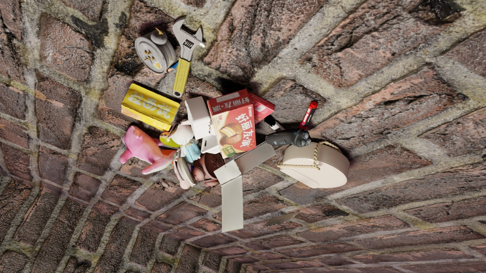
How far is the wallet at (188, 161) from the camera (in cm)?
135.4
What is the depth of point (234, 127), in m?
0.973
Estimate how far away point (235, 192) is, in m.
1.047
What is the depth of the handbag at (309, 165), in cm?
115.5
